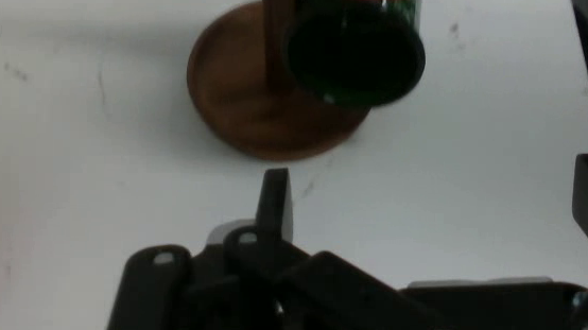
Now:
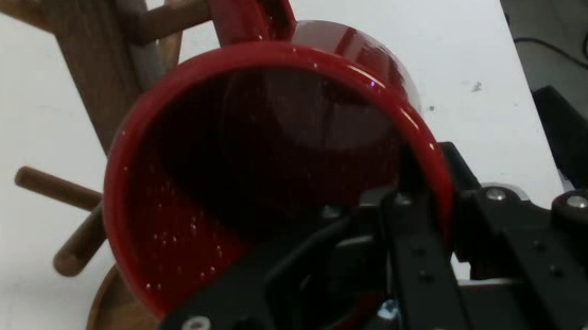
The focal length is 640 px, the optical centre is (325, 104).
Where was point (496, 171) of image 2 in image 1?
[521, 2]
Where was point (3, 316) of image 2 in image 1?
[105, 57]
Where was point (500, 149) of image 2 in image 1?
out of view
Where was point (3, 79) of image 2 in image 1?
out of view
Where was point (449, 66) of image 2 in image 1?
out of view
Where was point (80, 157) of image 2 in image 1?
out of view
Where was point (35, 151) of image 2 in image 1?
out of view
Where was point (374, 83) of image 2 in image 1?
out of view
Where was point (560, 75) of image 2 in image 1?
out of view
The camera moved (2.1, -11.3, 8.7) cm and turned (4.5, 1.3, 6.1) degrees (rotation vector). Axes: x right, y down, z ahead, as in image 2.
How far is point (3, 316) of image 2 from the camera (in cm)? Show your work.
Match in image 1: (105, 57)
Lens distortion: small
Corrected for the turn = (105, 57) rotated by (-4.5, -1.3, -6.1) degrees = (88, 132)
Shift in y = 132 − 316 = -184 px
Pixels from centre = 132 − 104 = 28 px
Depth = (focal length × move down − pixels from centre × move ahead) ÷ shift = (640 × (-11.3) − 28 × 8.7) ÷ (-184) = (-7232 − 243.6) ÷ (-184) = -7475.6 ÷ (-184) = 40.6 cm
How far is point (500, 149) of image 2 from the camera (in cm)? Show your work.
Match in image 1: out of view, so can't triangulate
Depth ≈ 50.7 cm
